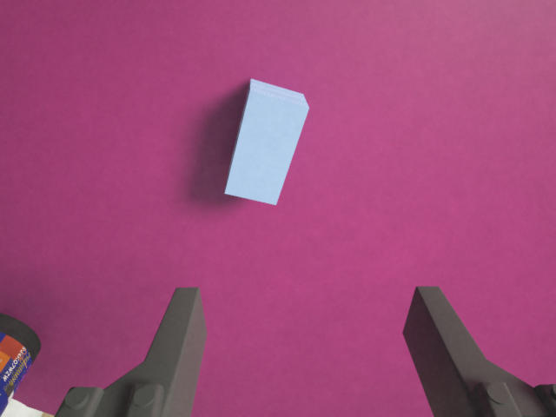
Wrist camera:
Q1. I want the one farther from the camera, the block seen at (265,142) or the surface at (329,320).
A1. surface at (329,320)

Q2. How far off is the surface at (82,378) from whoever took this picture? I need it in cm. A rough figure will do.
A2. 33

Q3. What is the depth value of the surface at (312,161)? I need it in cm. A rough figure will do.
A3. 22

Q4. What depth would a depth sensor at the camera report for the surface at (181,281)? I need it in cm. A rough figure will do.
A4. 27

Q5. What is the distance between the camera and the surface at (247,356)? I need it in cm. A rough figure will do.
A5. 32

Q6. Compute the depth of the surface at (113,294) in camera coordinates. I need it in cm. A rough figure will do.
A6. 27

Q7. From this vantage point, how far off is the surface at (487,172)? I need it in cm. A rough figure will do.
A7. 23

